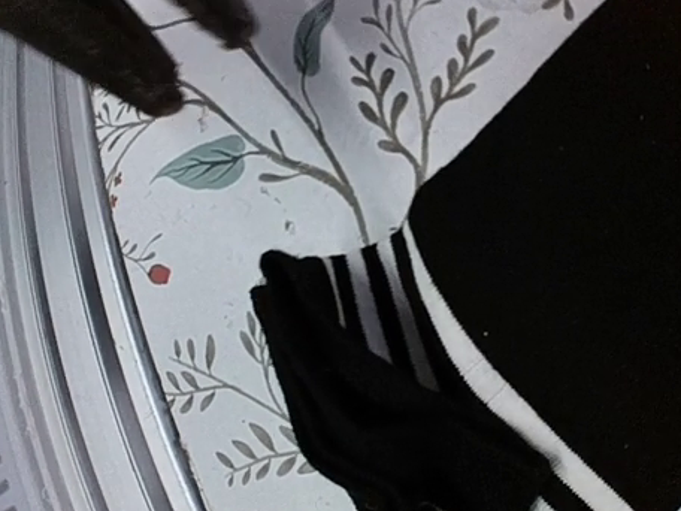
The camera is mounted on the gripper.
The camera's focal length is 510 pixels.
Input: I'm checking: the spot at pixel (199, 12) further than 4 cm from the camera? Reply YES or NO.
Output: YES
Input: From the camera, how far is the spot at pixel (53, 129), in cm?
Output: Somewhere near 17.6 cm.
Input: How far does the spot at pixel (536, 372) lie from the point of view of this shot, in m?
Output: Somewhere near 0.084 m.
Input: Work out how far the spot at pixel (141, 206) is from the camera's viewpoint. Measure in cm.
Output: Looks like 14.4 cm.
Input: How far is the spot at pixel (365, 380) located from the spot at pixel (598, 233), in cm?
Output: roughly 5.0 cm
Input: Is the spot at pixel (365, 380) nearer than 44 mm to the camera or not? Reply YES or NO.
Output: NO
